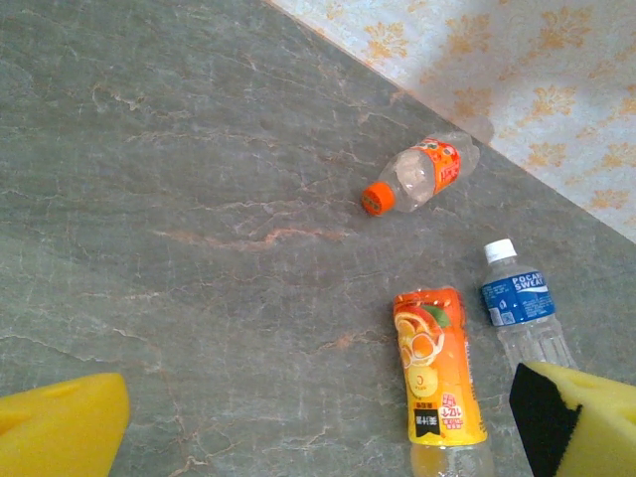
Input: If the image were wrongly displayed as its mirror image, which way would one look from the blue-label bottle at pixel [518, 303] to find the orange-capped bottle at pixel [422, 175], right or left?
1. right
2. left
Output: 1
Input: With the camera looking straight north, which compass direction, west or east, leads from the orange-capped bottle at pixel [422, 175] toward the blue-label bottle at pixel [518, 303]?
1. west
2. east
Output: 2
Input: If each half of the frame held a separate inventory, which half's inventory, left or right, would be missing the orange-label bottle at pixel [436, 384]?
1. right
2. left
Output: 2
